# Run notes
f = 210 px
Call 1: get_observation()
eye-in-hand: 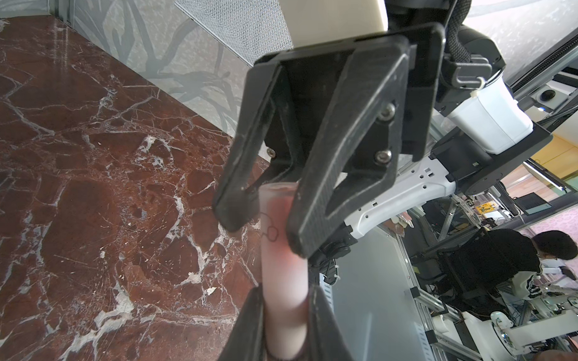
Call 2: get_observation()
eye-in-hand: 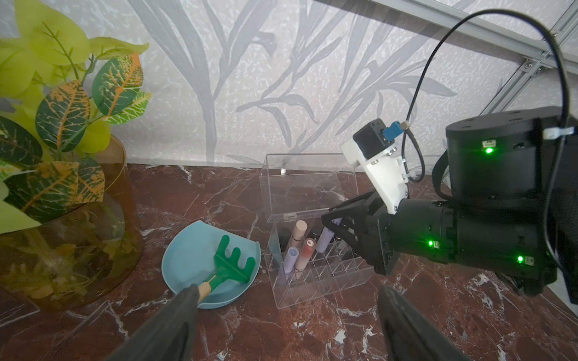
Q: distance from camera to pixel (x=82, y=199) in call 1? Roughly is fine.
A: Depth: 311 millimetres.
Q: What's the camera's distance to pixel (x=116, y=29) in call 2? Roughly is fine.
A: Estimated at 351 millimetres.
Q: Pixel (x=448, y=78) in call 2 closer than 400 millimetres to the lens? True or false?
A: False.
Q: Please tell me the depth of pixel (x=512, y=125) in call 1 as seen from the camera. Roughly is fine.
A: The camera is 284 millimetres from pixel (x=512, y=125) in call 1.
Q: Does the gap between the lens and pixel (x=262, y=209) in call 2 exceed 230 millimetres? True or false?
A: True.
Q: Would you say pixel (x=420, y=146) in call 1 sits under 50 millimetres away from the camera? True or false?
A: False.
